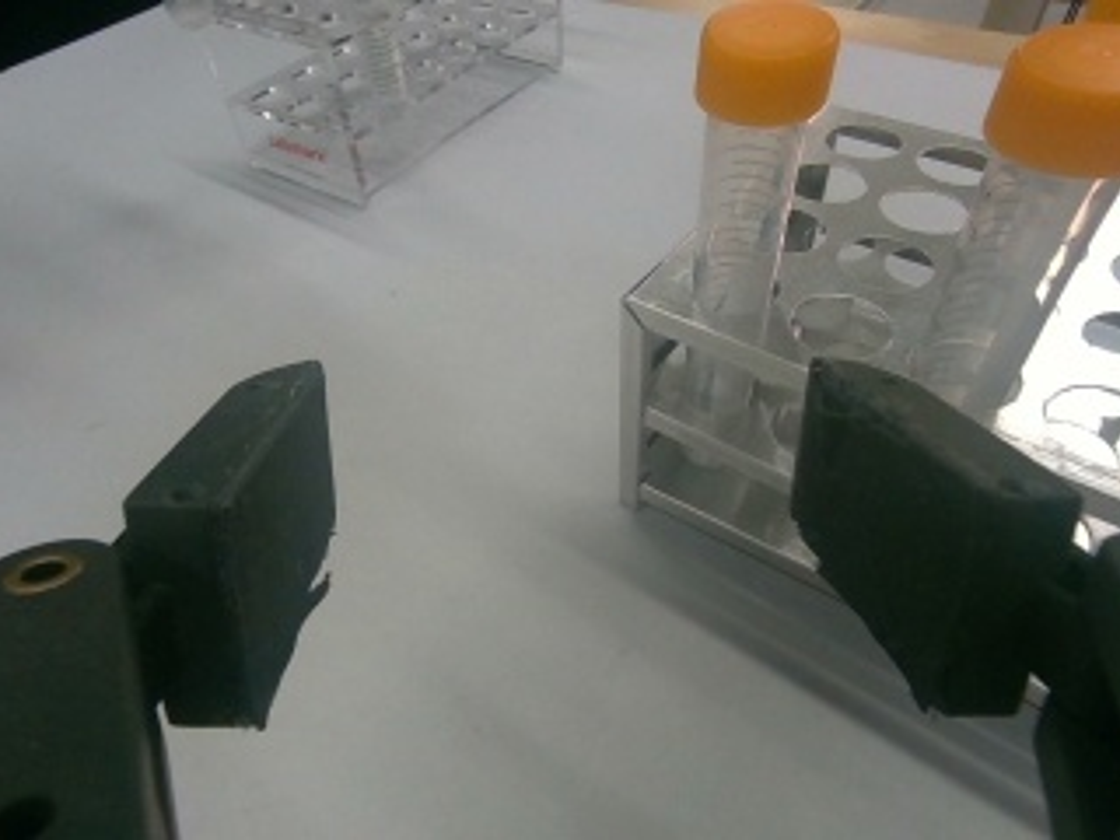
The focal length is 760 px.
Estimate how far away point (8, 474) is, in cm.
24.0
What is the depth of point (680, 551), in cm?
20.1
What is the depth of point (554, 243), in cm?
29.9
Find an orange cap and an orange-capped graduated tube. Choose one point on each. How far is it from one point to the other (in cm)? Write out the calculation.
Orange cap: at (771, 40), depth ≈ 11.3 cm
Orange-capped graduated tube: at (1100, 78), depth ≈ 9.1 cm
Offset in the image plane ≈ 3.6 cm
Depth offset = 11.3 − 9.1 = 2.2 cm
Straight-line distance = √(offset in the image plane² + depth offset²) = √(3.6² + 2.2²) = 4.2 cm
